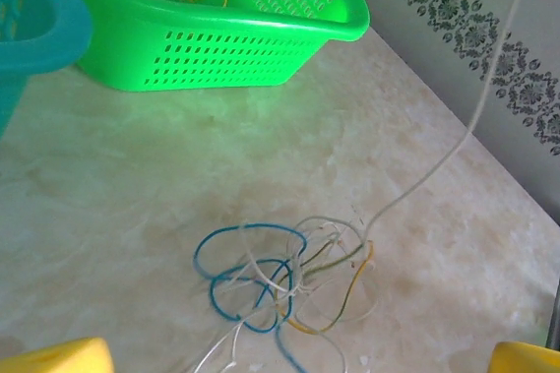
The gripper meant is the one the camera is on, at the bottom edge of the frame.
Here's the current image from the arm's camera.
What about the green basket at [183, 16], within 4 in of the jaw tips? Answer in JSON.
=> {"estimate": false}
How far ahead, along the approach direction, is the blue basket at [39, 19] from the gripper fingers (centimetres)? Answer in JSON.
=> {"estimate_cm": 11.1}
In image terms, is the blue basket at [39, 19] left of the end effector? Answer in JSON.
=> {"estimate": true}
